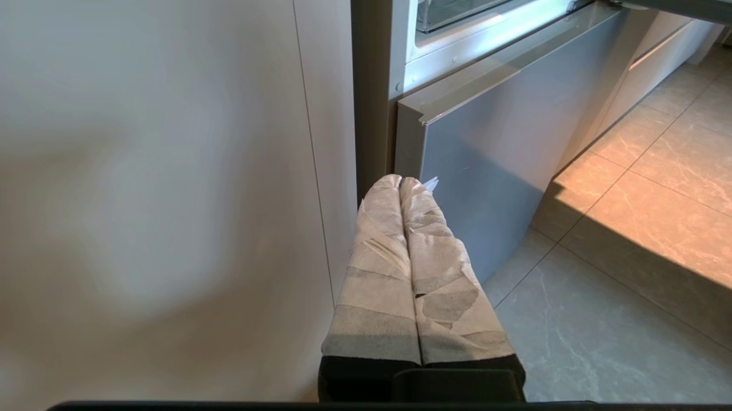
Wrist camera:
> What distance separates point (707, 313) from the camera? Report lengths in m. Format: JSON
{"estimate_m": 1.118}
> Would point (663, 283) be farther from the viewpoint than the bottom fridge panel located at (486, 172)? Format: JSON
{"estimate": true}
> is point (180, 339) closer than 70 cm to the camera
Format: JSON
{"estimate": true}
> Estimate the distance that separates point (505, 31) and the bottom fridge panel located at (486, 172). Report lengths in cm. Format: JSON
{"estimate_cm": 21.9}
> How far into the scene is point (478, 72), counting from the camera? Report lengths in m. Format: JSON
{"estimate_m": 0.511}
